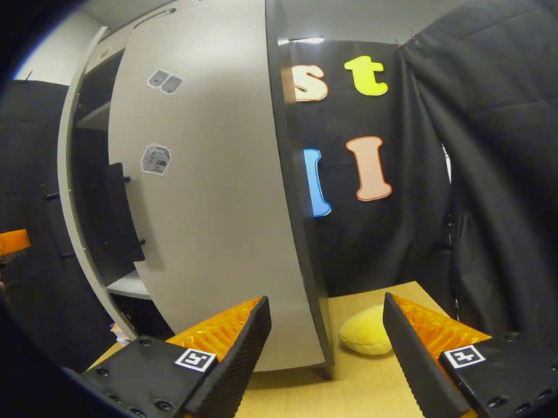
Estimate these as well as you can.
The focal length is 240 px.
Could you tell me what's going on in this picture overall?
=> A gripper with orange finger pads is facing a tall, pale grey panel or cabinet-like piece and a rounded yellow object on a wood-toned surface. Behind them hang dark curtains decorated with colourful letters.
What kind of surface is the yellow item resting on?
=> A light, wood-toned tabletop.
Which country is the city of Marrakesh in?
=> Marrakesh is in Morocco.
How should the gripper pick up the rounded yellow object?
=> Gently, from both sides.
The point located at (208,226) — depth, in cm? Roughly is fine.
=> 30 cm
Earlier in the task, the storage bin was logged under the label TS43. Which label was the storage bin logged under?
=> TS43
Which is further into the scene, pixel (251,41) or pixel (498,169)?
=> Pixel (498,169)
